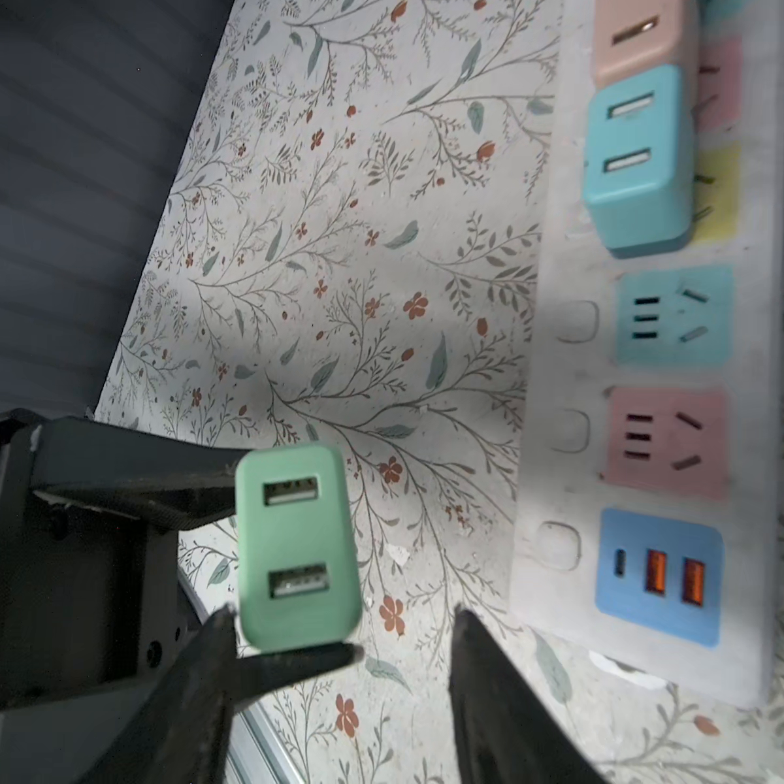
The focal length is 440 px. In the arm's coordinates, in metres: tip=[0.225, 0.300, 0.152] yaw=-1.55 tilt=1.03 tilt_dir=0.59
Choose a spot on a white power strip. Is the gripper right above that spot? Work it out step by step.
White power strip: pixel (642, 575)
Going straight down, the gripper lands at: (337, 632)
Error right in the image ≈ 0.040 m
Error up in the image ≈ 0.007 m
Image right, in the arm's axes = (cos(yaw), sin(yaw)) = (cos(-1.55), sin(-1.55)) = (0.021, -1.000)
Image up, in the arm's axes = (-sin(yaw), cos(yaw)) = (1.000, 0.021)
Move = error right * image right + error up * image up = 0.040 * (0.021, -1.000) + 0.007 * (1.000, 0.021) = (0.008, -0.040) m
Target = tip + move = (0.225, 0.300) + (0.008, -0.040) = (0.233, 0.260) m
Distance to move = sqrt(0.008^2 + (-0.040)^2) = 0.041 m
Lined up (within 0.02 m)? 0.041 >= 0.02, so no
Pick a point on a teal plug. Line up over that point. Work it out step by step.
Teal plug: pixel (298, 553)
Going straight down, the gripper lands at: (337, 632)
Error right in the image ≈ -0.002 m
Error up in the image ≈ 0.015 m
Image right, in the arm's axes = (cos(yaw), sin(yaw)) = (cos(-1.55), sin(-1.55)) = (0.021, -1.000)
Image up, in the arm's axes = (-sin(yaw), cos(yaw)) = (1.000, 0.021)
Move = error right * image right + error up * image up = -0.002 * (0.021, -1.000) + 0.015 * (1.000, 0.021) = (0.015, 0.002) m
Target = tip + move = (0.225, 0.300) + (0.015, 0.002) = (0.240, 0.302) m
Distance to move = sqrt(0.015^2 + 0.002^2) = 0.015 m
Lined up before the move (within 0.02 m)? 0.015 < 0.02, so yes
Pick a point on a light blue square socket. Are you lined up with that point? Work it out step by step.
Light blue square socket: pixel (673, 319)
Going straight down, the gripper lands at: (337, 632)
Error right in the image ≈ 0.067 m
Error up in the image ≈ 0.088 m
Image right, in the arm's axes = (cos(yaw), sin(yaw)) = (cos(-1.55), sin(-1.55)) = (0.021, -1.000)
Image up, in the arm's axes = (-sin(yaw), cos(yaw)) = (1.000, 0.021)
Move = error right * image right + error up * image up = 0.067 * (0.021, -1.000) + 0.088 * (1.000, 0.021) = (0.089, -0.065) m
Target = tip + move = (0.225, 0.300) + (0.089, -0.065) = (0.314, 0.235) m
Distance to move = sqrt(0.089^2 + (-0.065)^2) = 0.110 m
Lined up (within 0.02 m)? 0.110 >= 0.02, so no
